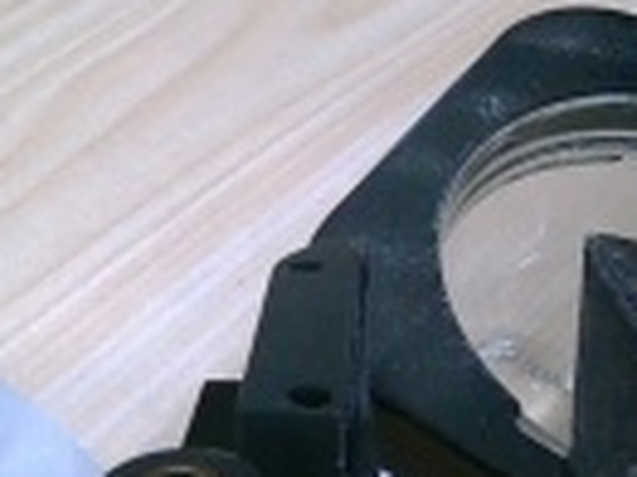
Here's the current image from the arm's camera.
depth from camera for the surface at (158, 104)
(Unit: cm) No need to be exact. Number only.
25
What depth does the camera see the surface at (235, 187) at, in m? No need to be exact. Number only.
0.23
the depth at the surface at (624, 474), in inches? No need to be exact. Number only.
3
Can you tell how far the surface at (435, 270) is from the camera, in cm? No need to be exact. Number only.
11
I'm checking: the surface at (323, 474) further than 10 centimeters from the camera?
No.
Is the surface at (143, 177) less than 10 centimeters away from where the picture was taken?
No.
